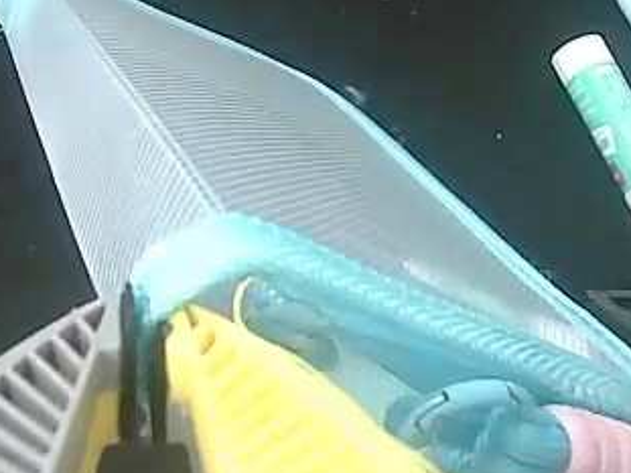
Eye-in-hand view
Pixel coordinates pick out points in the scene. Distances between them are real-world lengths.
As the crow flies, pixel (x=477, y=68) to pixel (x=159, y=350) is 26.1cm.
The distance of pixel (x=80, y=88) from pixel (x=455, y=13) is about 22.0cm.
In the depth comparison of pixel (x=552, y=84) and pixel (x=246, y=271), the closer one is pixel (x=246, y=271).
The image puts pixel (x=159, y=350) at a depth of 13.3cm.
